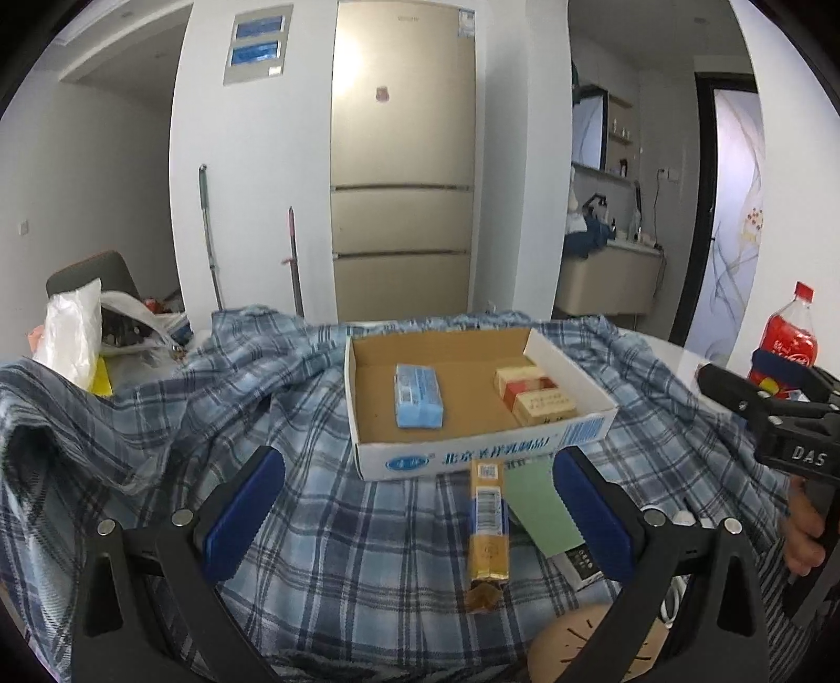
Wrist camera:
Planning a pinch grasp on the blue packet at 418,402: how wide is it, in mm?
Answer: 42 millimeters
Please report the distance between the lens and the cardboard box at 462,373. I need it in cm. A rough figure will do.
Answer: 38 centimeters
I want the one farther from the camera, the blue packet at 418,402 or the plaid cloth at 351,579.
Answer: the blue packet
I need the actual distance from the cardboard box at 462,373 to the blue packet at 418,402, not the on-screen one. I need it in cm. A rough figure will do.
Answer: 11 centimeters
